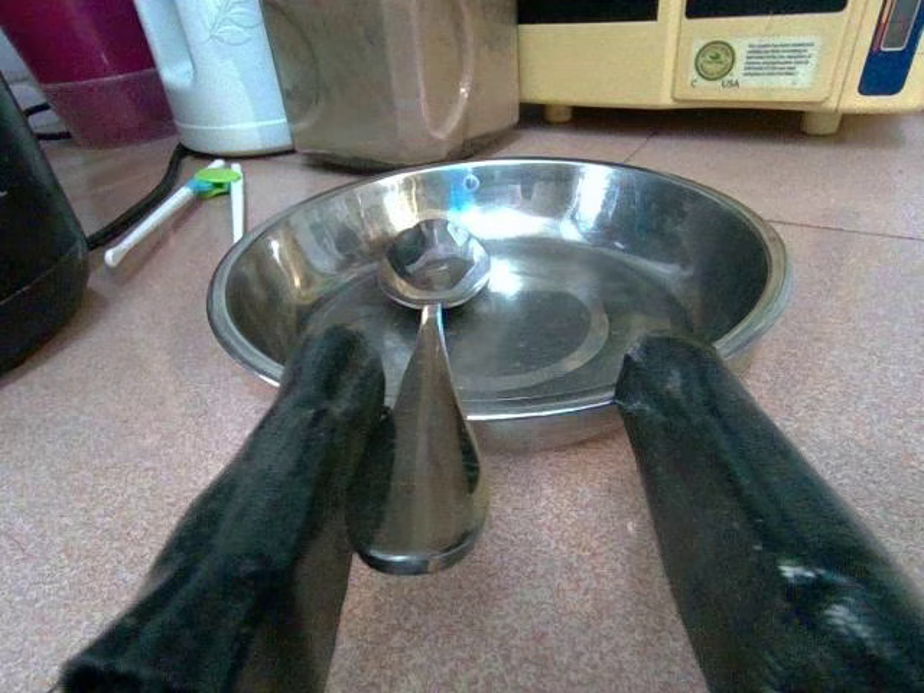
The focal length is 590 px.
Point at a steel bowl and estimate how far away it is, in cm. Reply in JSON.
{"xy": [608, 251], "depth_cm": 22.0}
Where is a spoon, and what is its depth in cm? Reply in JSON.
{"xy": [428, 259], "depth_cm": 21.5}
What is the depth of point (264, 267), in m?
0.194
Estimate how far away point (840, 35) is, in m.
0.280
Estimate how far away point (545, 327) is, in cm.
19.5
